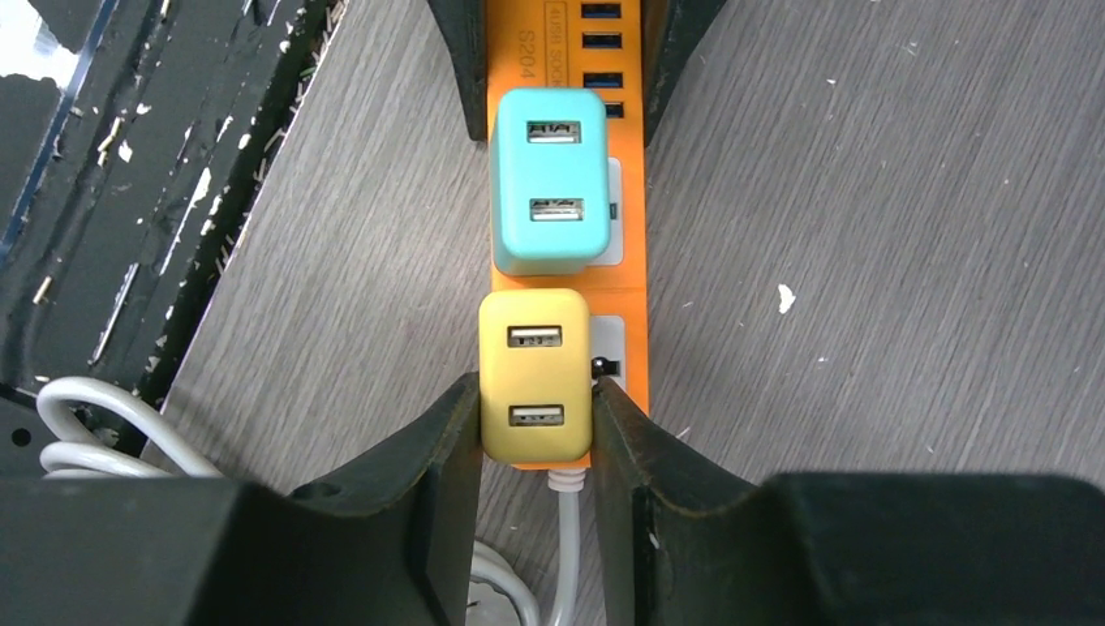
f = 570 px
What's the biggest dimension of the yellow plug near 534,320 (cm)?
Answer: 4.0 centimeters.
Give me the depth of the orange power strip near 538,58. (Unit: cm)
Answer: 17.0 centimeters.
Find the depth of the yellow plug near 534,320. (Unit: cm)
Answer: 12.9 centimeters.
Can you estimate how wide the yellow plug near 534,320 actually is (cm)?
Answer: 2.5 centimeters.
